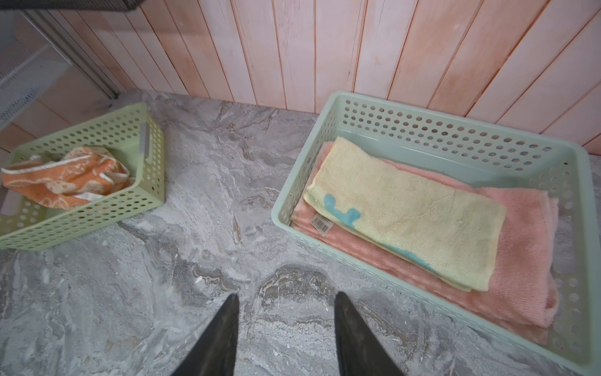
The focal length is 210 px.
**Give an estimate of the distance between the yellow towel at <406, 208> and the pink towel at <526, 243>. Reply in plain English.**
The distance from the yellow towel at <406, 208> to the pink towel at <526, 243> is 12.8 cm.

**Give an estimate of the distance between the orange towel at <65, 182> and the mint basket at <423, 130>. Reply in plain English.**
The distance from the orange towel at <65, 182> to the mint basket at <423, 130> is 67.6 cm.

**Give an estimate of the distance between the point at <525, 76> and the point at <209, 147>. Reply in plain English.**
The distance from the point at <525, 76> to the point at <209, 147> is 55.3 cm.

**Give an estimate of the distance between the point at <499, 254> and the point at <531, 94>. Reply in plain English.**
The distance from the point at <499, 254> to the point at <531, 94> is 24.7 cm.

**Give an estimate of the distance between the point at <127, 230> and the point at <203, 197>. Reply in plain English.**
The distance from the point at <127, 230> to the point at <203, 197> is 15.4 cm.

**I wonder if the orange towel at <65, 182> is further away from the camera than the pink towel at <526, 243>. Write 1 for yes and 0 for no.**
1

